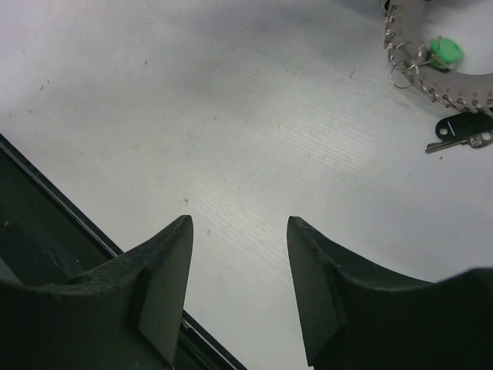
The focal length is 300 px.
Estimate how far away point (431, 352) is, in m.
0.042
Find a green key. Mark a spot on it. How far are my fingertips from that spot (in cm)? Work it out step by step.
Where the fingertips would meet: pixel (238, 222), depth ≈ 14.9 cm
Green key: pixel (447, 53), depth ≈ 26.6 cm
Ahead = object depth - fingertip depth = 26.6 - 14.9 = 11.7 cm
Right of the fingertips ≈ 18.3 cm
Down from the fingertips ≈ -13.4 cm
Straight-line distance = √(ahead² + right² + down²) = √(11.7² + 18.3² + (-13.4)²) = 25.5 cm
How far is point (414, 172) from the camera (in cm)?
27.0
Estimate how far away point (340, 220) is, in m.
0.293
